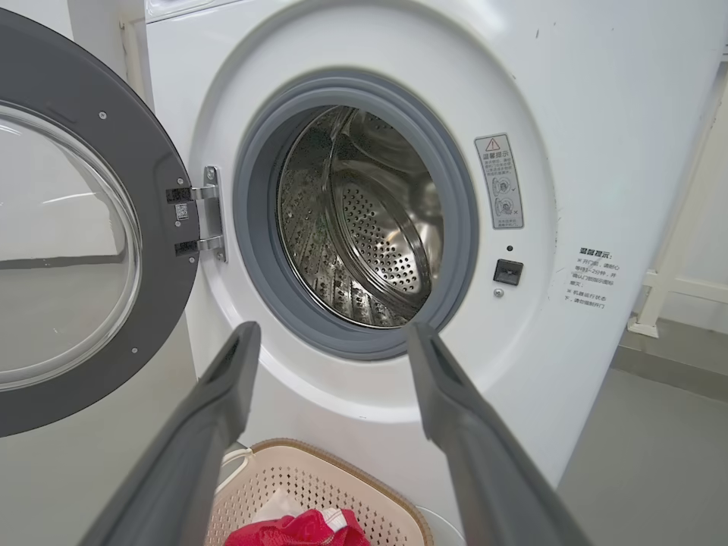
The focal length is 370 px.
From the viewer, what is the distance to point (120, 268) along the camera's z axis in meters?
0.454

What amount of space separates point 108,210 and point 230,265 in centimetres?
19.1

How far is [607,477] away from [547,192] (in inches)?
28.22

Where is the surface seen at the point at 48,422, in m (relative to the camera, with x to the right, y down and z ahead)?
(-0.422, 0.198, 0.427)

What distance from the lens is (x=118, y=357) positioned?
1.574 feet

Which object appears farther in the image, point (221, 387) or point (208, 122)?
point (208, 122)

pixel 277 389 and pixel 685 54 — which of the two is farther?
pixel 277 389

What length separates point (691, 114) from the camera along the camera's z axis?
0.272 meters

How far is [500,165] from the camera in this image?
353 millimetres

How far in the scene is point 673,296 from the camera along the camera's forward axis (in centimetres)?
122.4

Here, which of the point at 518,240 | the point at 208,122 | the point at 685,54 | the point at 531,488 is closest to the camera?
the point at 531,488

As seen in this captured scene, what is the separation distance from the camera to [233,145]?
507 millimetres

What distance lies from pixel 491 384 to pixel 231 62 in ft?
1.586

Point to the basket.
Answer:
(322, 470)

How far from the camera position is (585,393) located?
1.152ft

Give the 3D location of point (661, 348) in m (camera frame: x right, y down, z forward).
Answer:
(0.831, 0.213, 1.091)

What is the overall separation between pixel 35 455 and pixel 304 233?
0.726 metres

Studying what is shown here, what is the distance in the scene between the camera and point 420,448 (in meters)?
0.462
